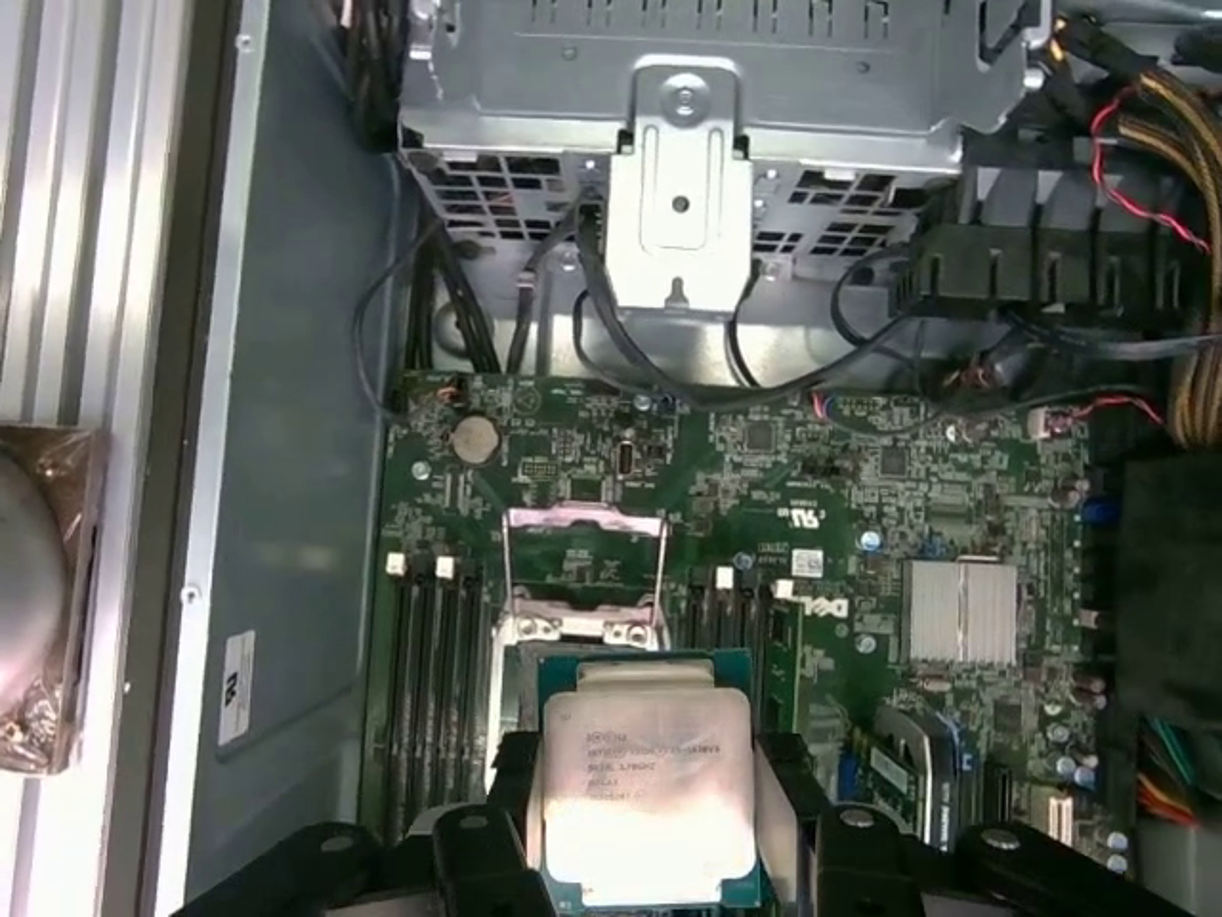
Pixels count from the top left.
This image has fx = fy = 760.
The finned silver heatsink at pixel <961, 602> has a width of 4.5 cm.
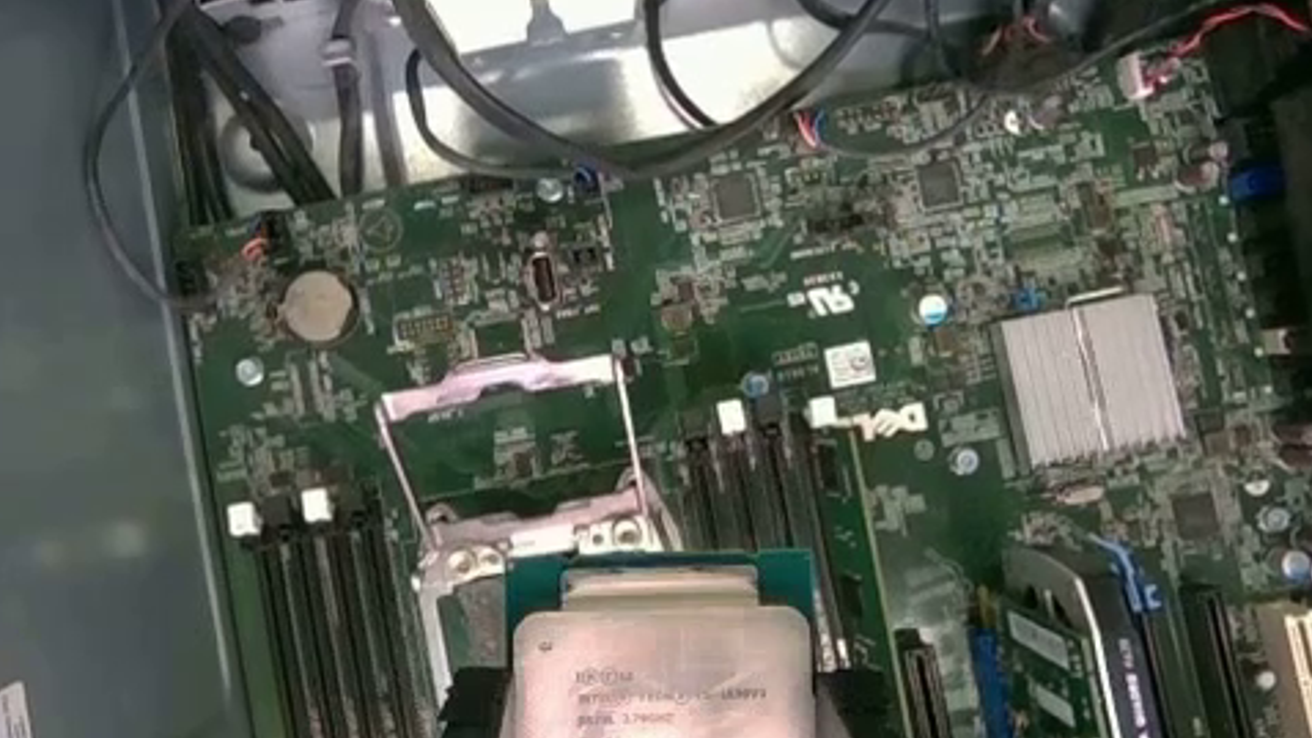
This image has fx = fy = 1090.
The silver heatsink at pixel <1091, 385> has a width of 4.6 cm.
